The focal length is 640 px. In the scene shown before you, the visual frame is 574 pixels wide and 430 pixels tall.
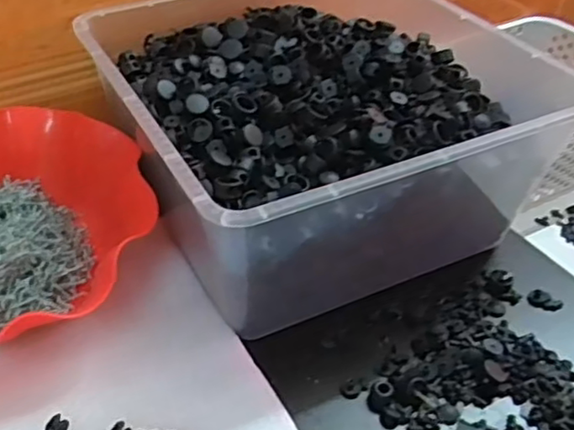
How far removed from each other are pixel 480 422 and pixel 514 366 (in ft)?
0.160

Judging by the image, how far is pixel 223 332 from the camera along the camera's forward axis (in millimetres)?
448

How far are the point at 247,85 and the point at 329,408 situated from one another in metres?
0.233

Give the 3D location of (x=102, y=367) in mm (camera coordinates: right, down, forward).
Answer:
(-126, 104, 424)

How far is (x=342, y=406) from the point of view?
1.373ft

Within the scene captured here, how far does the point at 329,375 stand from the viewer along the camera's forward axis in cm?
43.3

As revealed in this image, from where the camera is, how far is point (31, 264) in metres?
0.440

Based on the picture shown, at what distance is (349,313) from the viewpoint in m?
0.470

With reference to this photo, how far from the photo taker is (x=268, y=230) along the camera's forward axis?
1.251 feet

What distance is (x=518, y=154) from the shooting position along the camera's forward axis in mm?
455

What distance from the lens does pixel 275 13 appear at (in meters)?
0.523

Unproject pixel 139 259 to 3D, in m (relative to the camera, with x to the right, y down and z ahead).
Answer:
(-0.118, 0.036, 0.495)

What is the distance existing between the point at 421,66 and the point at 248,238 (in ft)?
0.735

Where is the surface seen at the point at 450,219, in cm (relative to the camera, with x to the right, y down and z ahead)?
(11.4, 0.4, 47.6)

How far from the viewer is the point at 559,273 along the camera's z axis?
1.741 ft
